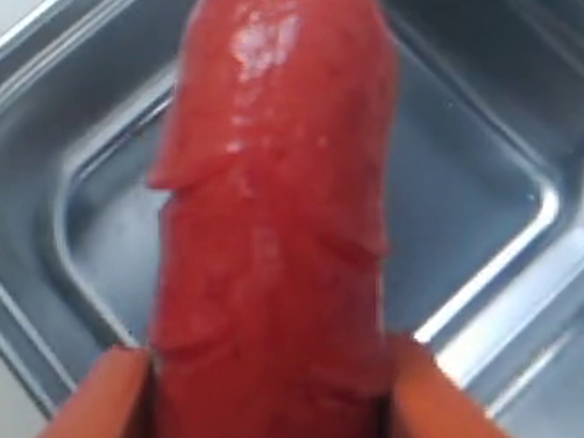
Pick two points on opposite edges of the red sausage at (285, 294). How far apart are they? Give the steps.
True span: about 2.5 cm
Endpoints: (158, 294), (379, 295)
Apparent span = sqrt((379 - 158)^2 + (295 - 294)^2) = 221 px
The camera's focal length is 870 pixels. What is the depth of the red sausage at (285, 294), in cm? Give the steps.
Distance from the camera = focal length * true span / apparent span = 870 * 2.5 / 221 = 9.8 cm
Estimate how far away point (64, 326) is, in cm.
22.6
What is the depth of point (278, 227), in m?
0.095
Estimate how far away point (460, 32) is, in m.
0.240
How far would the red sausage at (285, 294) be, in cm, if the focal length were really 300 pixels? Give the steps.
Distance from the camera = focal length * true span / apparent span = 300 * 2.5 / 221 = 3.4 cm
